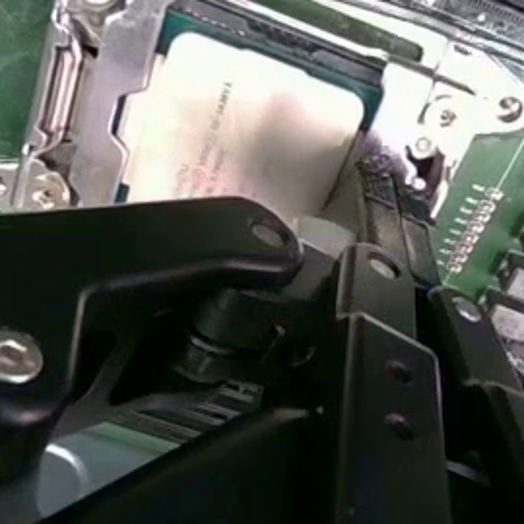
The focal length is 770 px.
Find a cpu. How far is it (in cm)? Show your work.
Position in the image: (233, 131)
Endpoints: (126, 105), (339, 173)
Apparent size = √((339 − 126)² + (173 − 105)²) = 224 px
True size ≈ 4.3 cm
Distance from the camera = focal length × true size ÷ apparent size = 770 × 4.3 ÷ 224 = 14.8 cm
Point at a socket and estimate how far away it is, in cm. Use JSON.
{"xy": [82, 66], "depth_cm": 14.6}
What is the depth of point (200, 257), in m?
0.099
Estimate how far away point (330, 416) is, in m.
0.083
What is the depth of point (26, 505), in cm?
7.0
